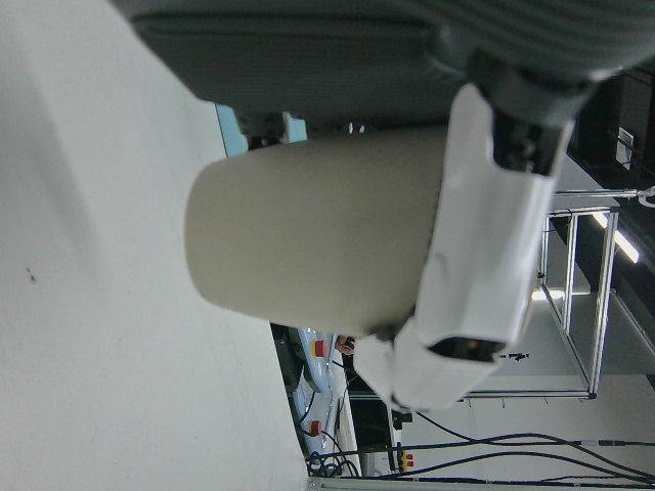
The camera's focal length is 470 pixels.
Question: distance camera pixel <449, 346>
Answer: 91 mm.

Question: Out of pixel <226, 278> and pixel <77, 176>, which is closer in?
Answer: Pixel <226, 278>.

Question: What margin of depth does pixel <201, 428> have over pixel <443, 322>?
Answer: 363 mm.

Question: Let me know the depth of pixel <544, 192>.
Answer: 75 mm.

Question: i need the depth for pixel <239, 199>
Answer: 128 mm.

